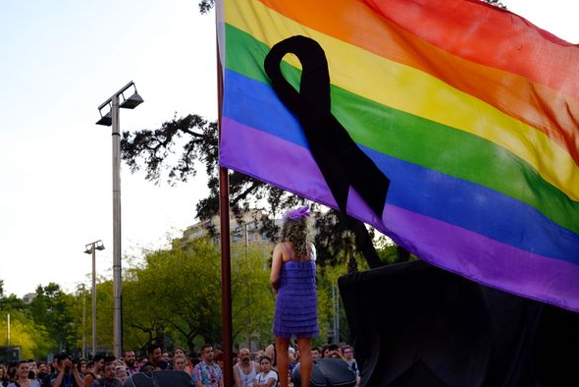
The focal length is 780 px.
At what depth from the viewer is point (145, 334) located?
196 ft

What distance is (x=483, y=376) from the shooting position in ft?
17.6

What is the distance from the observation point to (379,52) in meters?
4.62

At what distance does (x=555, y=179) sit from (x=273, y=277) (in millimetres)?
3576

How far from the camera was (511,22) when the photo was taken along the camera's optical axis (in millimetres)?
4905

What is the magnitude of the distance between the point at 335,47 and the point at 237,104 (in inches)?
33.0

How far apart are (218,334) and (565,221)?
47880 mm

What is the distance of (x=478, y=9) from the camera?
16.0 feet

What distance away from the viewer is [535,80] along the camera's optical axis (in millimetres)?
4875

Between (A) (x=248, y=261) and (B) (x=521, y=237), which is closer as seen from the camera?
(B) (x=521, y=237)

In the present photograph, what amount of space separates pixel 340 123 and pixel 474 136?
0.89 m

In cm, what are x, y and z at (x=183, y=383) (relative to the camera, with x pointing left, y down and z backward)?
(118, 211, -863)

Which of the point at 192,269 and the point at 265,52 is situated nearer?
the point at 265,52

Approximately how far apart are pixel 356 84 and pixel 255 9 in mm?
710

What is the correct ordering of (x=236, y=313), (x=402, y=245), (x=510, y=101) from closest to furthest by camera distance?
(x=402, y=245) → (x=510, y=101) → (x=236, y=313)

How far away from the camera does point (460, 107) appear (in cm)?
469

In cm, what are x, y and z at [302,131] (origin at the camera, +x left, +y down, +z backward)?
(-7, -33, -417)

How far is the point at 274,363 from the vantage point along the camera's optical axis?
17.7m

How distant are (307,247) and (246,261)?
4474 cm

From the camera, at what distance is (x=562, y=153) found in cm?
490

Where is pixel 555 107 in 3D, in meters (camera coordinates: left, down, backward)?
(-1.67, -0.54, -4.91)

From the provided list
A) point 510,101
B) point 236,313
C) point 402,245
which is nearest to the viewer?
point 402,245

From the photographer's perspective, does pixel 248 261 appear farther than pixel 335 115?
Yes
